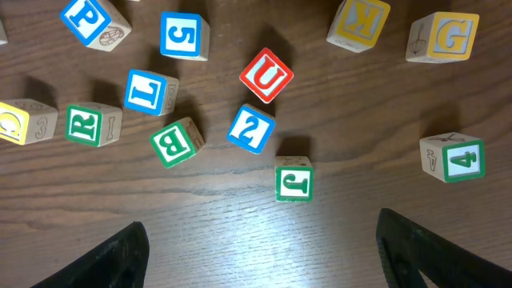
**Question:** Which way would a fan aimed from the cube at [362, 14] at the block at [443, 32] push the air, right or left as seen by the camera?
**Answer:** right

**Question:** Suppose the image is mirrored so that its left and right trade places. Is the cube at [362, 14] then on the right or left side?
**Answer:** left

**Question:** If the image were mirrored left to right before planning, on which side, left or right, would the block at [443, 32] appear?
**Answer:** left

